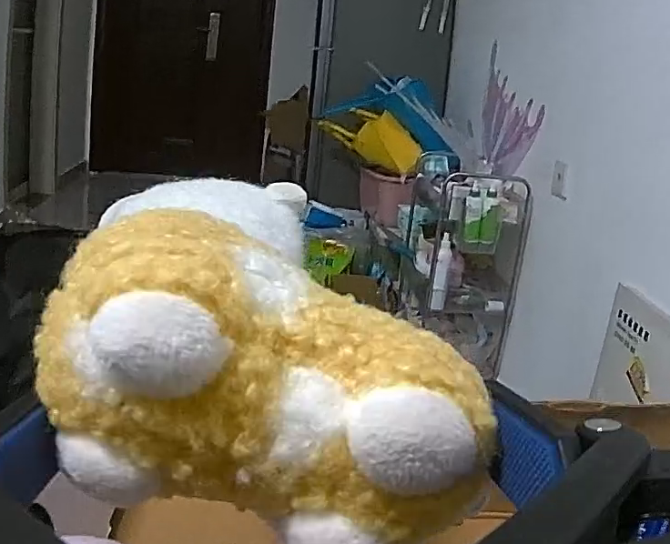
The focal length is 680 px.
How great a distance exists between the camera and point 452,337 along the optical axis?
1945mm

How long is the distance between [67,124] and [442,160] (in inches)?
108.60

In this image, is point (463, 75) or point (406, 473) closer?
point (406, 473)

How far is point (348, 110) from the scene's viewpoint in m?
2.53

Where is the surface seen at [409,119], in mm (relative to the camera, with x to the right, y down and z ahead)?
(259, -520, 2295)

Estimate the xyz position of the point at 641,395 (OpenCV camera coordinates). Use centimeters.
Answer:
(57.0, 23.4, 116.3)

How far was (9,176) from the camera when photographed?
10.618 feet

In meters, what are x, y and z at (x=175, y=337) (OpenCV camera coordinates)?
(-0.026, 0.011, 0.111)

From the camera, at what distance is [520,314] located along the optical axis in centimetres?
184.3

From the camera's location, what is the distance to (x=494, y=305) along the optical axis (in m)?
1.92

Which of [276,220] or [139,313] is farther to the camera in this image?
[276,220]

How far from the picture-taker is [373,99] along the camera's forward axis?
2466 mm

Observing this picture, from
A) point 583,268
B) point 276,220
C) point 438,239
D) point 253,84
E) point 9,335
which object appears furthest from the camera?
point 253,84

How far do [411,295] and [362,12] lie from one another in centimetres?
127.6

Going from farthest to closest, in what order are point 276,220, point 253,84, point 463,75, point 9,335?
point 253,84 → point 463,75 → point 9,335 → point 276,220

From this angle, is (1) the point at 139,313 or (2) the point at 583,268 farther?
(2) the point at 583,268

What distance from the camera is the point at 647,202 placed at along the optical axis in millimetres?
1224

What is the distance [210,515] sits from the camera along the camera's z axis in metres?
0.30

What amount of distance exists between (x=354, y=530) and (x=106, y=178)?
455.1 cm

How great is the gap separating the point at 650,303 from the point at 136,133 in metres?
3.88

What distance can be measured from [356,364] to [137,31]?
4.53 meters

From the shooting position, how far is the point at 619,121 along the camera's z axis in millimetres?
1350

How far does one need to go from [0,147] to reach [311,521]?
3.33 metres
